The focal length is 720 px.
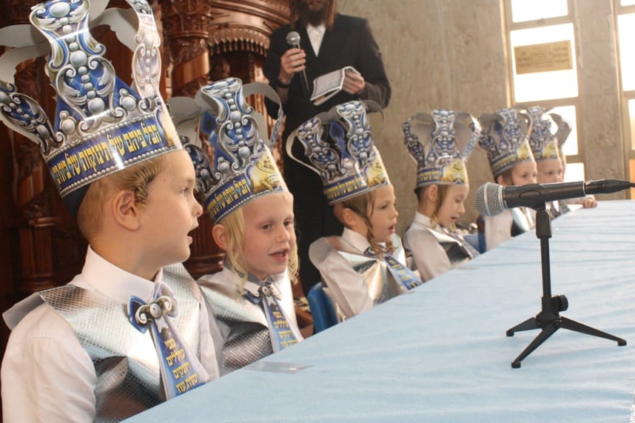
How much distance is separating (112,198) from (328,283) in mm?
1155

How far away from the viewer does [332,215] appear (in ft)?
10.6

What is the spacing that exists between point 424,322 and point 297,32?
221cm

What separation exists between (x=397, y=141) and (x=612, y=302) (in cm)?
629

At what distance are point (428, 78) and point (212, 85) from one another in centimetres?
602

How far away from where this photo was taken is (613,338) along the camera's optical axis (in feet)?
4.35

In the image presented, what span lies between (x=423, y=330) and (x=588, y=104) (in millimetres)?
6405

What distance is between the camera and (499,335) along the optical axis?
146 cm

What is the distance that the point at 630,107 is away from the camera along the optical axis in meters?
7.42

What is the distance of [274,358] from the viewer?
1381mm

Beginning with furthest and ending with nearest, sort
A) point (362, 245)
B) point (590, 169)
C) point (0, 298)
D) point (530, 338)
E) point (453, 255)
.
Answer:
1. point (590, 169)
2. point (0, 298)
3. point (453, 255)
4. point (362, 245)
5. point (530, 338)

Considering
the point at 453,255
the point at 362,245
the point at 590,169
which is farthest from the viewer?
the point at 590,169

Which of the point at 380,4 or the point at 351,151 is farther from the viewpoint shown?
the point at 380,4

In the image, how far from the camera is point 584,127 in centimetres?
733

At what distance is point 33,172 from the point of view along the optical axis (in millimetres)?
3876

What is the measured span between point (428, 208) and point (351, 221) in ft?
2.51

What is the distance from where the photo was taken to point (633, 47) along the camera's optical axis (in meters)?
7.32

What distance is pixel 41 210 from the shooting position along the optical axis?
3.92 metres

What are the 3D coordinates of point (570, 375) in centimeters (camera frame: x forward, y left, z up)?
(116, -40, -26)

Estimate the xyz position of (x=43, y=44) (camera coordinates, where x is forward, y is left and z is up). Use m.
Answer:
(1.48, 0.57, 0.34)

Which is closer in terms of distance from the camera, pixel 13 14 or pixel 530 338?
pixel 530 338

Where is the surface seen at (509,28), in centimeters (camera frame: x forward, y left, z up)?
(772, -207, 197)

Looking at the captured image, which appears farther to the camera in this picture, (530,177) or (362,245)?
(530,177)
